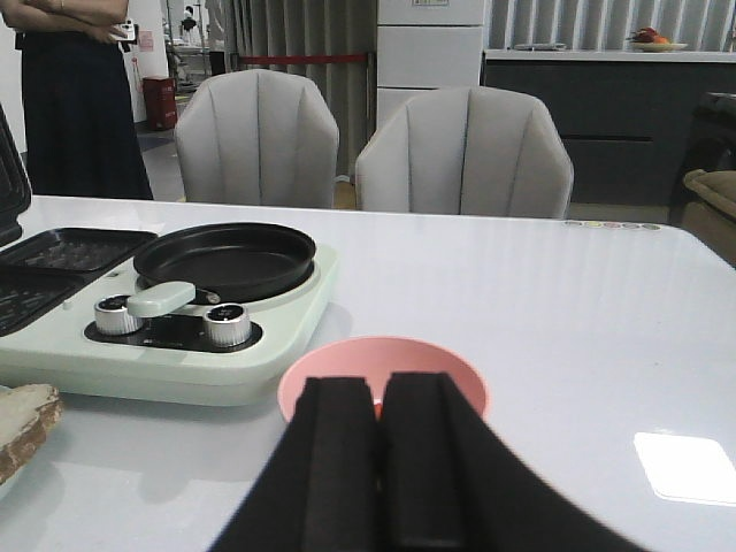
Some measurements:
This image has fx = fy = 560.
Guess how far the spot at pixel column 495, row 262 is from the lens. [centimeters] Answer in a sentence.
The estimated depth of the spot at pixel column 495, row 262 from the camera is 71.4 centimeters.
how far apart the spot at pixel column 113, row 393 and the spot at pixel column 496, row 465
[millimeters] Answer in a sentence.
Measured in 3D, the distance from the spot at pixel column 113, row 393 to the spot at pixel column 496, row 465 is 387 millimeters.
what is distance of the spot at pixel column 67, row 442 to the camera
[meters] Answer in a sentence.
The spot at pixel column 67, row 442 appears at a camera distance of 0.397 meters.
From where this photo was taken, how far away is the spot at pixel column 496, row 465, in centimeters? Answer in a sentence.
In camera coordinates, the spot at pixel column 496, row 465 has a depth of 8.0 centimeters.
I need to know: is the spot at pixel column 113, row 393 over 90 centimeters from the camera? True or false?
False.
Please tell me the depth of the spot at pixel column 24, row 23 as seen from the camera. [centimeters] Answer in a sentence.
The spot at pixel column 24, row 23 appears at a camera distance of 197.6 centimeters.
